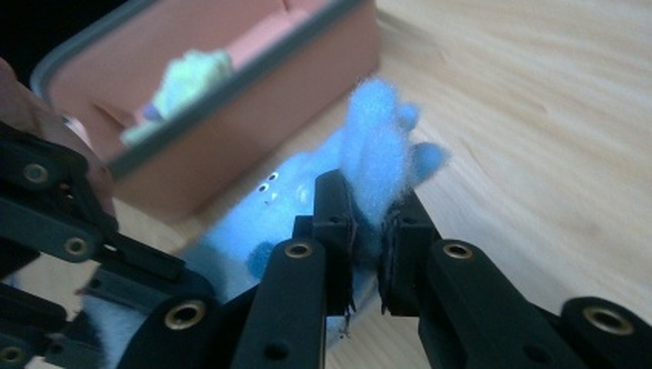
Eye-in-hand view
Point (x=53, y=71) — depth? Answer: 302 mm.
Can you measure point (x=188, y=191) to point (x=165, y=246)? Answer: 52 mm.
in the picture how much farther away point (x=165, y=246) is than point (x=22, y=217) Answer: 177 mm.
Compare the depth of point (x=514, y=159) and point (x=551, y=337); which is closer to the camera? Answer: Point (x=551, y=337).
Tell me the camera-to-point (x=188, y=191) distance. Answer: 253 mm.
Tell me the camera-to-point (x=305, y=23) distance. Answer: 220 mm.
